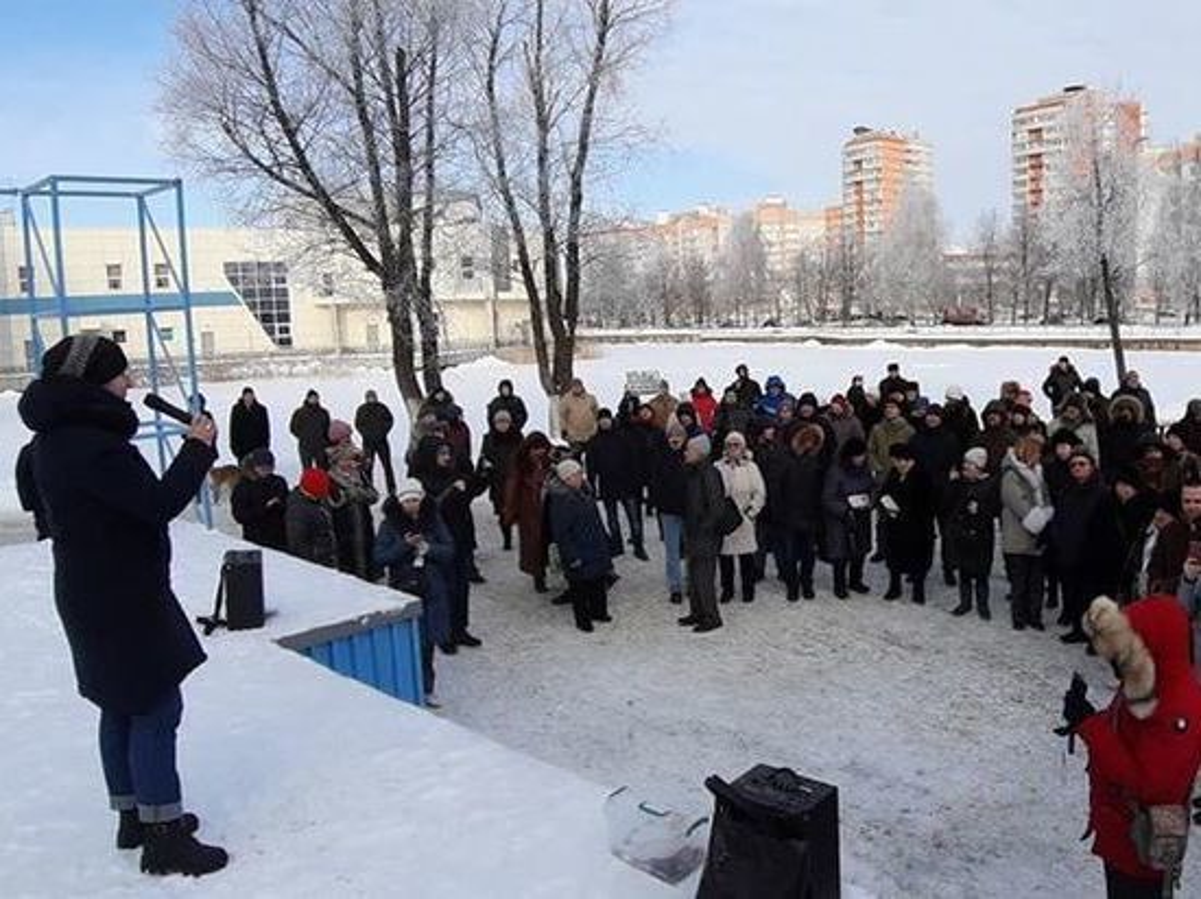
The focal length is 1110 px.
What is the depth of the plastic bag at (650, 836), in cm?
343.4
